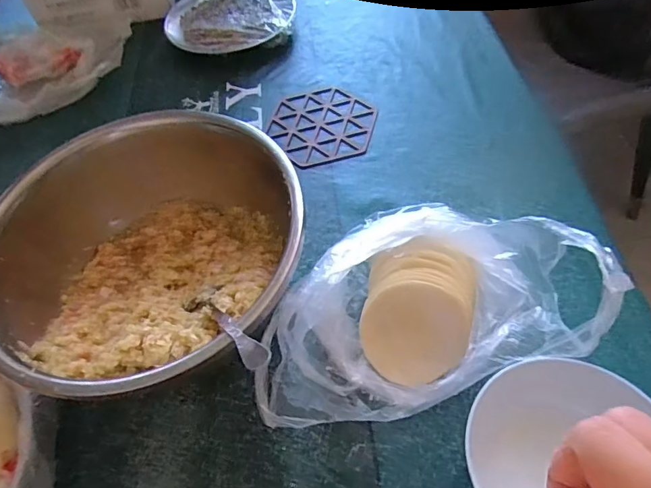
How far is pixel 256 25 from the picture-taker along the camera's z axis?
2.181 feet

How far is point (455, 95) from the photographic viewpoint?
57.0cm

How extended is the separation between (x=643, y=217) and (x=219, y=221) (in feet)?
4.366

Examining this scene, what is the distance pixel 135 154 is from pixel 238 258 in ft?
0.486

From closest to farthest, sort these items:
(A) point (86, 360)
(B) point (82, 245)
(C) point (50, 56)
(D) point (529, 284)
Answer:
(A) point (86, 360) → (D) point (529, 284) → (B) point (82, 245) → (C) point (50, 56)

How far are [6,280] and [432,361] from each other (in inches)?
14.25

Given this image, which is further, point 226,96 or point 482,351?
point 226,96

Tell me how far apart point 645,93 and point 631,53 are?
0.112m

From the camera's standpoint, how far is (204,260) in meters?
0.439

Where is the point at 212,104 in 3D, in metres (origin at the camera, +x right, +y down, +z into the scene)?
(-0.148, -0.183, 0.606)

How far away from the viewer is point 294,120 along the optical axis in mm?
574

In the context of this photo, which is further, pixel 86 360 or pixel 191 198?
pixel 191 198

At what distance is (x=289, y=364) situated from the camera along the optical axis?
34.3 centimetres

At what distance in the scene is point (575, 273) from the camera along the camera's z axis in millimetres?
347

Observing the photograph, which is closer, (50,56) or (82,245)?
(82,245)

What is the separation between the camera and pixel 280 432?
0.367m

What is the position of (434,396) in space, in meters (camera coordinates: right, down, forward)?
(0.076, 0.107, 0.331)

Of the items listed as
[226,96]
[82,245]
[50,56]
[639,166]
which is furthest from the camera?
[639,166]

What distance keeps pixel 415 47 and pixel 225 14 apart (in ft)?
0.961

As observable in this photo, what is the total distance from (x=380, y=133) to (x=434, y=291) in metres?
0.242

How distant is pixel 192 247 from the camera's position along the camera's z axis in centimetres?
45.1

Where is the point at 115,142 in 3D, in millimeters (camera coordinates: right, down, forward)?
(-199, -96, 435)

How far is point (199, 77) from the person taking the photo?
0.648 metres
